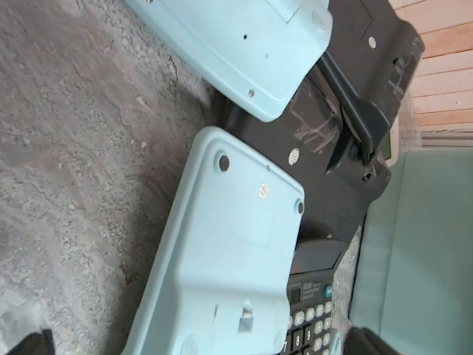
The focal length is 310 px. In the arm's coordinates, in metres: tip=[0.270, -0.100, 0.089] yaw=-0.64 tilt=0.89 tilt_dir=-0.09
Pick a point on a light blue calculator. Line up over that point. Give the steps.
Light blue calculator: pixel (223, 265)
Spot straight below the gripper: (84, 274)
Offset right in the image ≈ 0.056 m
Offset up in the image ≈ -0.001 m
Image right, in the arm's axes = (cos(yaw), sin(yaw)) = (cos(-0.64), sin(-0.64)) = (0.802, -0.597)
Image up, in the arm's axes = (-sin(yaw), cos(yaw)) = (0.597, 0.802)
Move = offset right × image right + offset up × image up = 0.056 × (0.802, -0.597) + (-0.001) × (0.597, 0.802) = (0.044, -0.034) m
New position = tip + move = (0.270, -0.100) + (0.044, -0.034) = (0.314, -0.134) m
Length of the move = √(0.044² + (-0.034)²) = 0.056 m
Lined up before the move (within 0.02 m)? 0.056 ≥ 0.02, so no
